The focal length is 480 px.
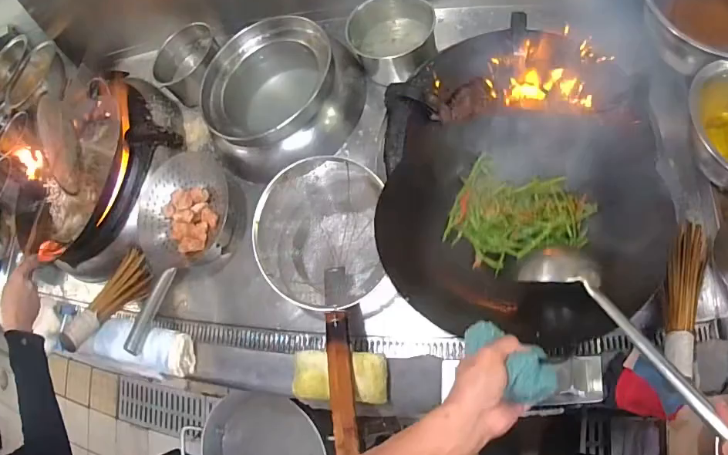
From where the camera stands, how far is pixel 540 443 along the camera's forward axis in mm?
1241

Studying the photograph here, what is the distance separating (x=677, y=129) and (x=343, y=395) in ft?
2.700

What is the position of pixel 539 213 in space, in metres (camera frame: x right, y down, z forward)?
(0.280, -0.021, 0.726)

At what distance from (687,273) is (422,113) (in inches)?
21.63

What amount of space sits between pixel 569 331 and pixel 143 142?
0.974 metres

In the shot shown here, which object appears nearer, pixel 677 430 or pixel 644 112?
pixel 677 430

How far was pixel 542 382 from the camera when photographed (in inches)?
17.31

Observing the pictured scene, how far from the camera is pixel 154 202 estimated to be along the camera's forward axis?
3.375 ft

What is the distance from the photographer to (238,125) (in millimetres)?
1071

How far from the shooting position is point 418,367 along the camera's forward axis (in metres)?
0.755

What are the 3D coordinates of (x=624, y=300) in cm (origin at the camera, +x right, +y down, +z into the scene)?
(38.4, 11.8, 63.0)

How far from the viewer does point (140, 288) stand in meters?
1.035

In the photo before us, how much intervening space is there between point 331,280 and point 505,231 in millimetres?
332

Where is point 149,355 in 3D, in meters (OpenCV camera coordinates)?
(-0.426, 0.247, 0.831)

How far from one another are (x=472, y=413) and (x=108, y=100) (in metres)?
1.089

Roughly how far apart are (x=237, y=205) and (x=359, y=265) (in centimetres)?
34.7

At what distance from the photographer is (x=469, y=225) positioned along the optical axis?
74.7cm

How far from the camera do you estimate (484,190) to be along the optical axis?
0.764 meters

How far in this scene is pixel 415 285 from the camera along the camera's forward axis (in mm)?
631
